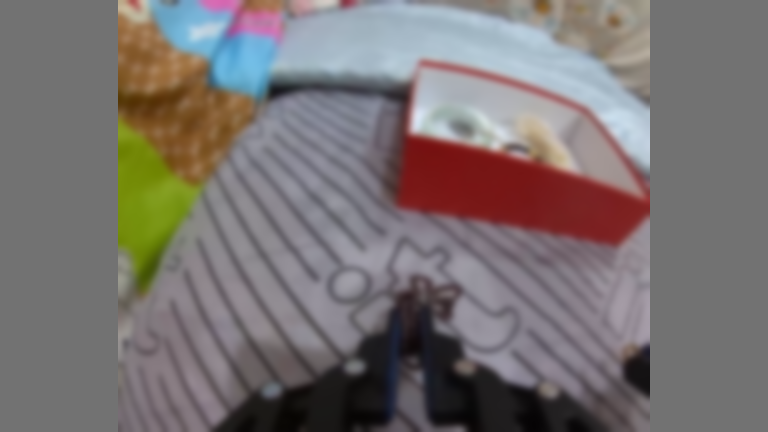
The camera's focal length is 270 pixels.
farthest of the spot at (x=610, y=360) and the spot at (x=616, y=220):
the spot at (x=616, y=220)
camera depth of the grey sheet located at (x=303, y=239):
18 cm
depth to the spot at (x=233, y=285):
15 cm
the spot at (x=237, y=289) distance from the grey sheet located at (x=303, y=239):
6 cm
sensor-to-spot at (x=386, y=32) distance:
45 cm
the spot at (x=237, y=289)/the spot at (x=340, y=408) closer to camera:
the spot at (x=340, y=408)
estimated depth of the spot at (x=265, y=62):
31 cm
